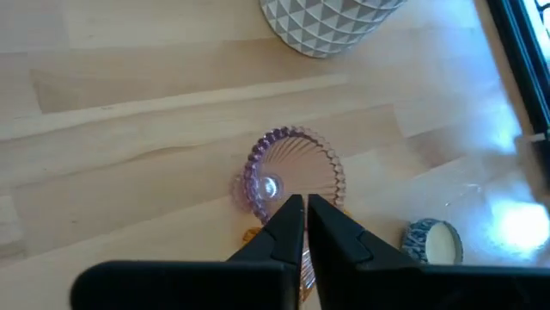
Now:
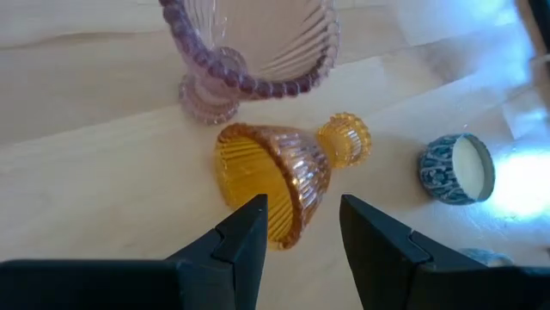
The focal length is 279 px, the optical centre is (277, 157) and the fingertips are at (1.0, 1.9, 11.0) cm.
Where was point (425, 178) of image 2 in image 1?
[405, 253]
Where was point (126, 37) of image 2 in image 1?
[194, 148]
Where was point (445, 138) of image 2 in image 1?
[423, 222]
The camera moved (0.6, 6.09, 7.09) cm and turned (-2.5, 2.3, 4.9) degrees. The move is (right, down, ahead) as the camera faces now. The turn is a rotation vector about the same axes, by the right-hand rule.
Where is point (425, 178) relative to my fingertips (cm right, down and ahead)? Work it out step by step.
Match in image 1: (405, 253)
Lens distortion: small
Corrected for the turn = (405, 253) rotated by (2.5, -2.3, -4.9) degrees = (397, 228)
Parallax in y = 228 - 178 = 50 px
Pixels from centre = 228 - 157 = 71 px
Depth = (focal length * move down - pixels from centre * move ahead) / parallax = (279 * 6.09 - 71 * 7.09) / 50 = (1699.11 - 503.39) / 50 = 1195.72 / 50 = 23.9 cm
Right of the camera: about 12.8 cm
Down from the camera: about 1.8 cm
Offset = (right, down, depth) - fingertips = (12.8, 1.8, 23.9) - (1.0, 1.9, 11.0) = (11.8, -0.1, 12.9) cm
Between the fingers? no
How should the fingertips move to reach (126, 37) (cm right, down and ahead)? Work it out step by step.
Match in image 1: (194, 148)
Lens distortion: small
Corrected for the turn = (194, 148) rotated by (2.5, -2.3, -4.9) degrees = (181, 143)
Parallax in y = 143 - 37 = 106 px
Pixels from centre = 143 - 157 = -14 px
Depth = (focal length * move down - pixels from centre * move ahead) / parallax = (279 * 6.09 - (-14) * 7.09) / 106 = (1699.11 - (-99.26)) / 106 = 1798.37 / 106 = 17.0 cm
Right of the camera = (x - centre x) * depth / focal length = (126 - 277) * 17.0 / 279 = -9.2 cm
Down from the camera = (y - centre y) * depth / focal length = (37 - 157) * 17.0 / 279 = -7.3 cm
Offset = (right, down, depth) - fingertips = (-9.2, -7.3, 17.0) - (1.0, 1.9, 11.0) = (-10.2, -9.2, 6.0) cm
Between the fingers? no
